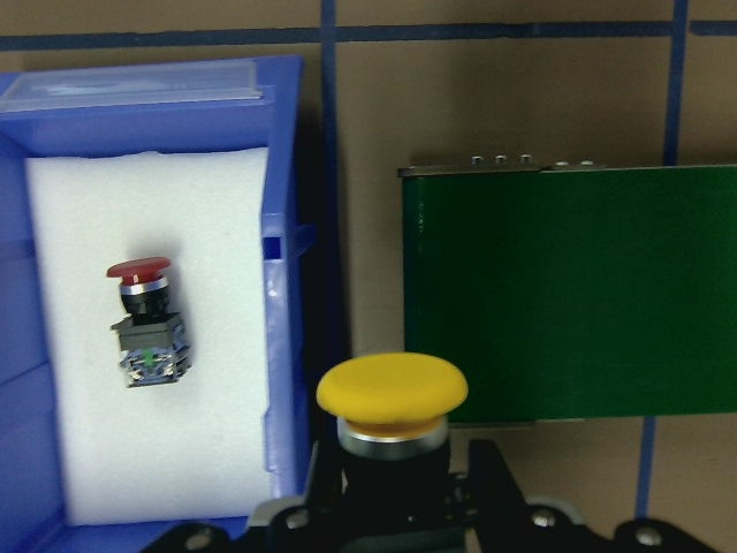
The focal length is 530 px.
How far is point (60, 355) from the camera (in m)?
0.368
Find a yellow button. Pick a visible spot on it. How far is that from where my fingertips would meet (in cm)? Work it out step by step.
Where the fingertips would meet: pixel (412, 470), depth ≈ 16.0 cm
Yellow button: pixel (385, 388), depth ≈ 14.1 cm
Ahead = object depth - fingertip depth = 14.1 - 16.0 = -1.9 cm
Right of the fingertips ≈ -0.9 cm
Down from the fingertips ≈ -2.8 cm
Total distance = √(ahead² + right² + down²) = √((-1.9)² + (-0.9)² + (-2.8)²) = 3.5 cm
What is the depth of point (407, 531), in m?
0.131
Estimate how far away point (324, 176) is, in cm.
38.0
